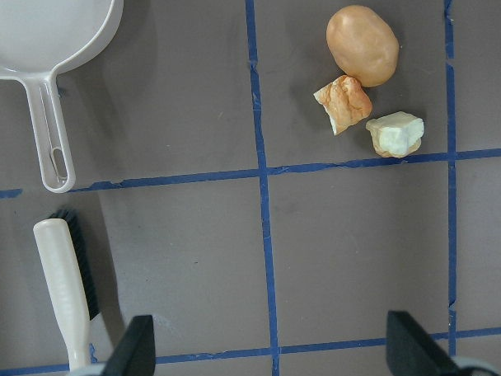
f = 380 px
Distance from the jaw tips to the brush handle near x=51, y=232 along the approach axis? Reply in plain English.

Only counting the approach direction, the brush handle near x=51, y=232 is forward of the fingertip plane by 27.2 cm.

Are my fingertips within 80 cm of the dustpan handle near x=57, y=167? (yes/no)

Yes.

The brush handle near x=51, y=232, left or right of the fingertips, and how much? Reply in plain English.

I need to move sideways to line up with the brush handle near x=51, y=232, and the move is 22.8 cm left.

